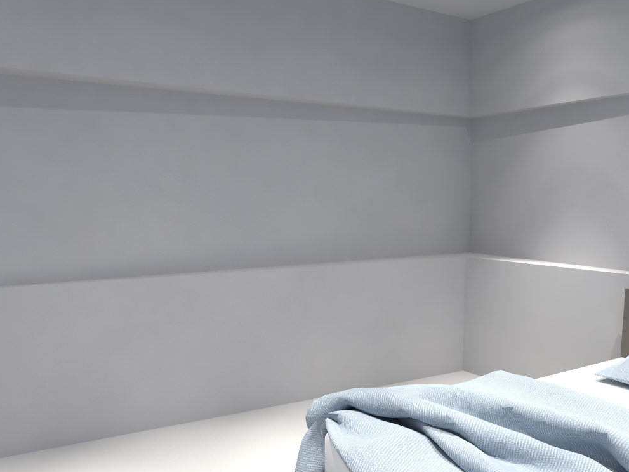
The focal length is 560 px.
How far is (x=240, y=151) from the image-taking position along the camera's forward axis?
11.8 ft

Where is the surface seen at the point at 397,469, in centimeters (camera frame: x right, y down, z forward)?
(27, 78, 187)

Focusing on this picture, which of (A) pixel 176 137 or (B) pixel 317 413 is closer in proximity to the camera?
(B) pixel 317 413

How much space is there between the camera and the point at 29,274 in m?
3.01

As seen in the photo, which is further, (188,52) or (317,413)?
(188,52)

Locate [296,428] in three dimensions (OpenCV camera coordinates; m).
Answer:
(-0.11, 1.14, 3.33)

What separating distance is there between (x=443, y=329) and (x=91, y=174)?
2.74 meters

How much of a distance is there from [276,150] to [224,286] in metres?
0.97

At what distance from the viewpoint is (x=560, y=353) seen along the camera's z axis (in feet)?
12.4

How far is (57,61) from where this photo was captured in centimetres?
286

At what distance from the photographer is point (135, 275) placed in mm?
3300

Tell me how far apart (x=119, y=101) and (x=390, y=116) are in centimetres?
195

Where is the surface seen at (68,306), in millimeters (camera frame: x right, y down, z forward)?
(-1335, 381, 3053)

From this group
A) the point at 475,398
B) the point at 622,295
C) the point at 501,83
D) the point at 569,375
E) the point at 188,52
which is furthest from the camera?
the point at 501,83

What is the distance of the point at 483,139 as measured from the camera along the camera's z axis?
4523 millimetres

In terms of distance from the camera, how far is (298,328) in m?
3.72

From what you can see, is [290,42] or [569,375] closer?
[569,375]

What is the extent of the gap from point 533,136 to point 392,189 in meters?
1.09

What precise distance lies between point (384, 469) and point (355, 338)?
6.79 ft

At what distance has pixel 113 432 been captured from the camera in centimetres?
321

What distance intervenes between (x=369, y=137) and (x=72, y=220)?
211 centimetres

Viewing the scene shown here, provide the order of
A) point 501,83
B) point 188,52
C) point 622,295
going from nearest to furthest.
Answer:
point 188,52, point 622,295, point 501,83

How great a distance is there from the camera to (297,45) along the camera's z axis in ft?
11.8
